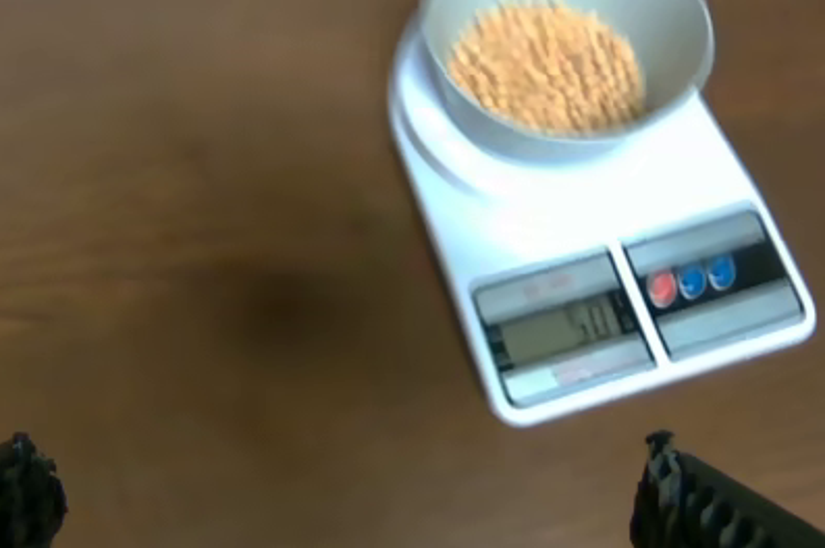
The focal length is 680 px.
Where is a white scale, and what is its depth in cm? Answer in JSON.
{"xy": [622, 272], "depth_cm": 30.4}
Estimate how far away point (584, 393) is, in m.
0.288
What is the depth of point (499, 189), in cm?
30.6
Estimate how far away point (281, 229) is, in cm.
34.3
